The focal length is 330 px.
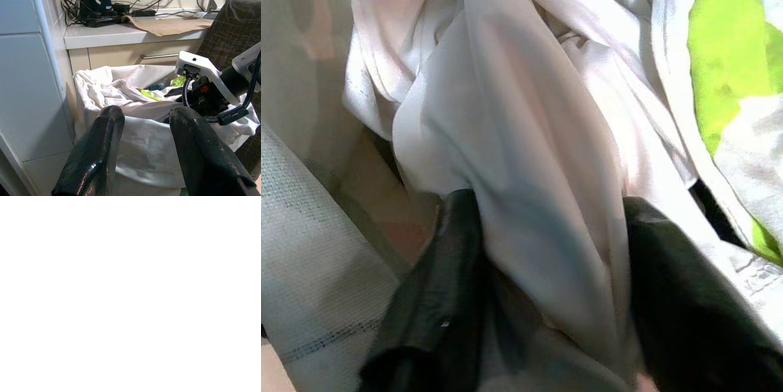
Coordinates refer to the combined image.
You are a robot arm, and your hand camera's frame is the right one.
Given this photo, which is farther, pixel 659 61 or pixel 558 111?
pixel 659 61

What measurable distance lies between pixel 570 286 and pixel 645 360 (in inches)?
0.92

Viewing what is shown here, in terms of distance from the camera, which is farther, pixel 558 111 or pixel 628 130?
pixel 628 130

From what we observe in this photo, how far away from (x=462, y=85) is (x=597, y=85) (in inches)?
1.72

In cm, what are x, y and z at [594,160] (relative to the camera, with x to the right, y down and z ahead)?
(1.5, -0.7, 7.0)

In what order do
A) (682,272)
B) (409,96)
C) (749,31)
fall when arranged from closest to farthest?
1. (682,272)
2. (749,31)
3. (409,96)

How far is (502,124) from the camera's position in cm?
7.4

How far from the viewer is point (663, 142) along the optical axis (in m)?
0.10

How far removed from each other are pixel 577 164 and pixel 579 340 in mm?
37

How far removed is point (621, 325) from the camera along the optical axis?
6.7cm

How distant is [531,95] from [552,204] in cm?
2.7

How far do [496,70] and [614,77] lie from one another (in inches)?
1.84

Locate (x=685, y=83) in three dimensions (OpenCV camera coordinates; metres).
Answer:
(0.051, -0.034, 0.101)

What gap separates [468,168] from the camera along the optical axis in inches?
3.37

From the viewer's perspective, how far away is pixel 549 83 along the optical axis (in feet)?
0.24

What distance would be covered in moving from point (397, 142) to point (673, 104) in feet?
0.31

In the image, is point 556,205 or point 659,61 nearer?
point 556,205

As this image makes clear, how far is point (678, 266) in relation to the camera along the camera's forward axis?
0.198ft

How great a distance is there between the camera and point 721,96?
0.326ft

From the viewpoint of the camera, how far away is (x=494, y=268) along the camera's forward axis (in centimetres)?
7.4

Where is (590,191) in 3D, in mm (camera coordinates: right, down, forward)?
(15, 0, 70)

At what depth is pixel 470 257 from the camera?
0.07 meters

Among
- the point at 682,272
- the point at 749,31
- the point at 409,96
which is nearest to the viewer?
the point at 682,272
